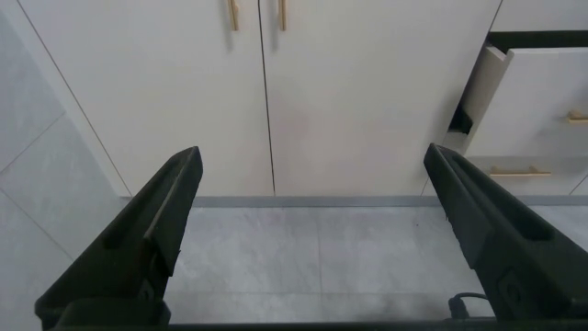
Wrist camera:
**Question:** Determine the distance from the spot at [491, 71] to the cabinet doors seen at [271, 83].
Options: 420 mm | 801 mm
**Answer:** 420 mm

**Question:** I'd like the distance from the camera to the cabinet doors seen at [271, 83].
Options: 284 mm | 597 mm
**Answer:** 597 mm

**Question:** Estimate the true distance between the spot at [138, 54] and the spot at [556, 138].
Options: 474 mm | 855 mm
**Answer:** 855 mm

